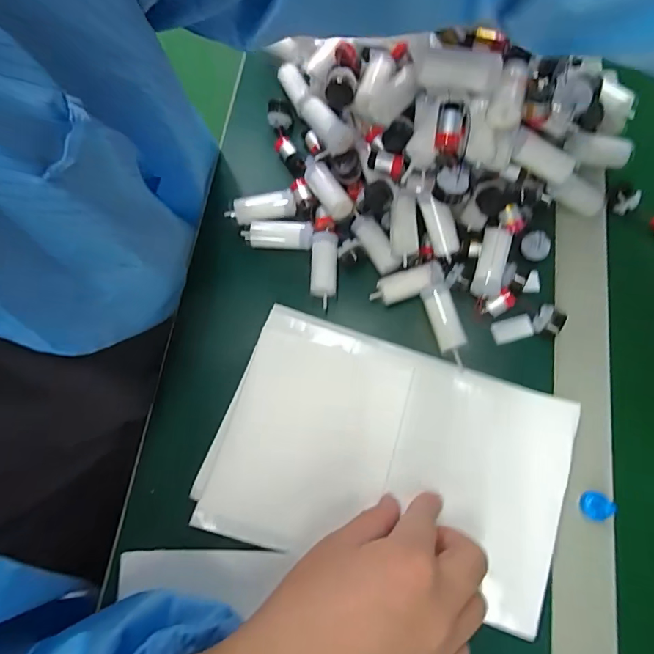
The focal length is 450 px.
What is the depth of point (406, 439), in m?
0.306
